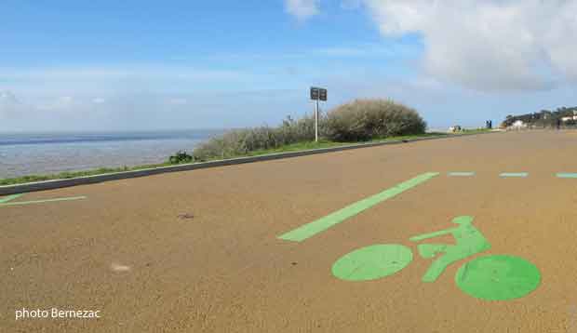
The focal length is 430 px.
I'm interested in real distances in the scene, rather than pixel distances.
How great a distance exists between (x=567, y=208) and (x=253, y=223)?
13.2 ft

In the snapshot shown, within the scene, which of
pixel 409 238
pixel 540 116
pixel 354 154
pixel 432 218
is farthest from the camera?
pixel 540 116

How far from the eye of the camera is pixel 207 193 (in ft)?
25.0

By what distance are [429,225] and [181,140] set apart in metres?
36.4

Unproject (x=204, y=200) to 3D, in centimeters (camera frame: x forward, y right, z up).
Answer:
(698, -136, -55)

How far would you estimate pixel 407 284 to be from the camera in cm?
338

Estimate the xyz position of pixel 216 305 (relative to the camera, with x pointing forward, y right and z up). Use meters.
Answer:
(3.10, -0.52, -1.00)

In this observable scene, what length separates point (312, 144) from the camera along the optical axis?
19453 millimetres

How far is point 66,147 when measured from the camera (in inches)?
1165

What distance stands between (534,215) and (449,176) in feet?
12.6

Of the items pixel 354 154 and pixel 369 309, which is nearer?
pixel 369 309

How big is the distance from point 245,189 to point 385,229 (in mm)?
3644

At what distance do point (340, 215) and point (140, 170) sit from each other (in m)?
6.44

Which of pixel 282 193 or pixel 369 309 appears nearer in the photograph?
pixel 369 309

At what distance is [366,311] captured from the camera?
2971 millimetres

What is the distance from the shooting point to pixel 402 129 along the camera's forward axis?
1172 inches

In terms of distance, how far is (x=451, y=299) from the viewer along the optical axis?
10.1 feet

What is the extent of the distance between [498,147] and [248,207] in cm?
1528

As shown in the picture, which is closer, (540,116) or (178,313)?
(178,313)

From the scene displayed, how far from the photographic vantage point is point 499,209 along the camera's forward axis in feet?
18.7

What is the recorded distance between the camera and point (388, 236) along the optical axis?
15.1ft

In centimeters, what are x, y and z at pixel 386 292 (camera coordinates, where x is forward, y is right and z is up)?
(325, 74, -95)

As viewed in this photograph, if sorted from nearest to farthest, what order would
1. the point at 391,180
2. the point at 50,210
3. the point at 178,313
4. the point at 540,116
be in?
the point at 178,313
the point at 50,210
the point at 391,180
the point at 540,116
